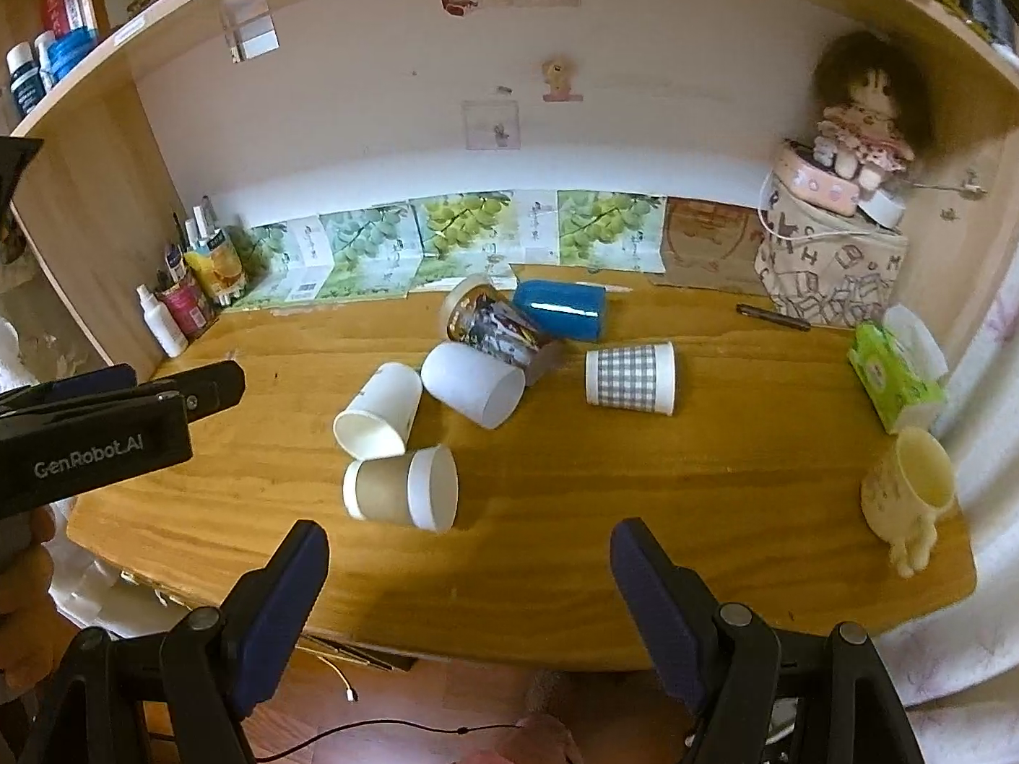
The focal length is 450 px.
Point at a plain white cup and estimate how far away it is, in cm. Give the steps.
Location: (474, 383)
Edge pixels: (425, 359), (517, 405)
Span in the image = sqrt((517 - 425)**2 + (405 - 359)**2) = 103 px
Actual span ~ 10.2 cm
Distance from the camera = focal length * actual span / span in the image = 450 * 10.2 / 103 = 44.6 cm
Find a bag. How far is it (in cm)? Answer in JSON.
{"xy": [827, 268], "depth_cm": 41.0}
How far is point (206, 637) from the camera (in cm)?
6.6
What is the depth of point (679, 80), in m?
0.399
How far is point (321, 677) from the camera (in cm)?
92.0
